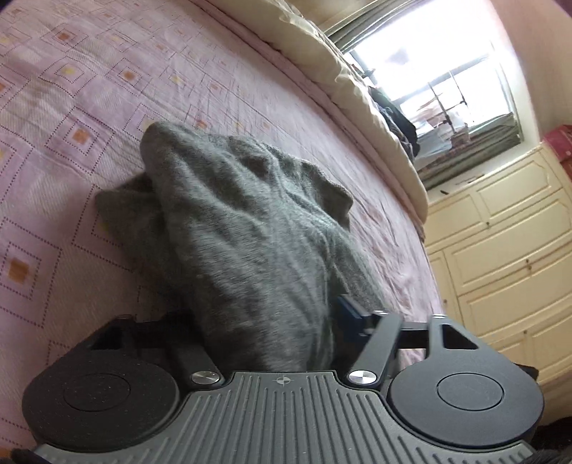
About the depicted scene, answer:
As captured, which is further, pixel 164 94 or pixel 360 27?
pixel 360 27

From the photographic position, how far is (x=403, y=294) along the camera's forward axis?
45.5cm

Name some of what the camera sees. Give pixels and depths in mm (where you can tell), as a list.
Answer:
- grey knitted garment [250, 232]: 121 mm
- bright window [447, 71]
- cream duvet [340, 71]: 547 mm
- pink patterned bedsheet [72, 107]: 114 mm

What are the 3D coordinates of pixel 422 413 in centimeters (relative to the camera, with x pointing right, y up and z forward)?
(3.2, -4.0, 4.5)

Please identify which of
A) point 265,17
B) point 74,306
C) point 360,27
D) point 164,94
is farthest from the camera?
point 360,27

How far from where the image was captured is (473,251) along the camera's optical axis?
67.67 inches

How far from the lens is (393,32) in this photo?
1738 millimetres

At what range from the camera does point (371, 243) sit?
42.1 centimetres

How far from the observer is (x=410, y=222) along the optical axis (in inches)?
35.54

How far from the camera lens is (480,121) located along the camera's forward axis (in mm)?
2124

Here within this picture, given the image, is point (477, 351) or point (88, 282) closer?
point (477, 351)

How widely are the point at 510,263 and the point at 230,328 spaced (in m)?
2.213

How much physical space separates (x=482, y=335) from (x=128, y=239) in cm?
214.6

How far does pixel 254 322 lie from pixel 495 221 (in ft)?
7.634

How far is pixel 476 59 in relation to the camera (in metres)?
1.691

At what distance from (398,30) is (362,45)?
397 mm

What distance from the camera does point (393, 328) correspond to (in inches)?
3.37

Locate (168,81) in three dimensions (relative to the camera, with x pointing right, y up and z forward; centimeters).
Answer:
(-10.5, 14.6, 19.9)
